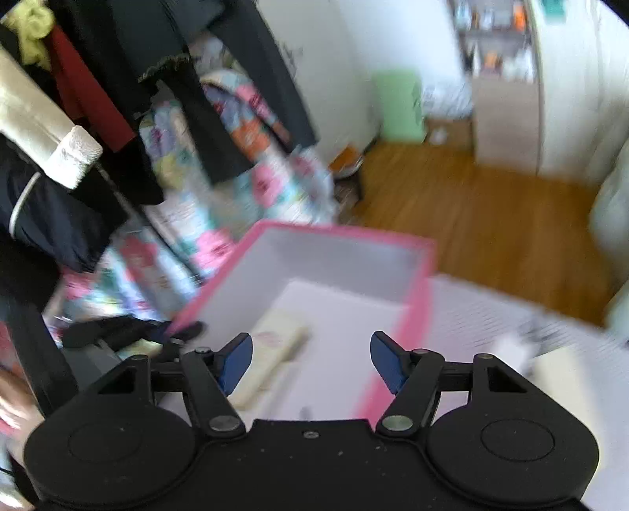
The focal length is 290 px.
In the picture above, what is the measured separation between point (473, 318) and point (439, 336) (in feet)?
0.145

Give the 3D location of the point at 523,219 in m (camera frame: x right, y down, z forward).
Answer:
(1.108, -0.284, 1.214)

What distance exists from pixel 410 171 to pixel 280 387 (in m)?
1.846

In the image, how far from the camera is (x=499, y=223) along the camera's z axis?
126.3 cm

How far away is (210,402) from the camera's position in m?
0.065

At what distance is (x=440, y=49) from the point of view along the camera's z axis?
1400 mm

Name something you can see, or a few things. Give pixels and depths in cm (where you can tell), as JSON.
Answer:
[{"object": "remote control", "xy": [271, 354], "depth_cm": 30.2}, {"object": "pink box", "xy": [417, 315]}, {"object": "wooden floor", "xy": [491, 220], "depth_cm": 128.8}]

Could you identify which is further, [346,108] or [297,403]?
[346,108]

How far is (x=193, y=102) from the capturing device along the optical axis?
2.524 ft

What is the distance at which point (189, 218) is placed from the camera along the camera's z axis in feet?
2.624

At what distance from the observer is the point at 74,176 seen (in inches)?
14.54

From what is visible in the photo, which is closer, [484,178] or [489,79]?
[489,79]

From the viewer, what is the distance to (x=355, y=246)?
297 millimetres

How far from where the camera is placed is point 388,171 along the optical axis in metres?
1.879

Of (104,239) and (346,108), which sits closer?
(104,239)

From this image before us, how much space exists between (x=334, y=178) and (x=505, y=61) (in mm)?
1299

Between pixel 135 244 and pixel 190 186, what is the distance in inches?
9.38

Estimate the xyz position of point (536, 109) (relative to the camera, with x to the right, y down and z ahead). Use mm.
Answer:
(1288, -931, 1092)
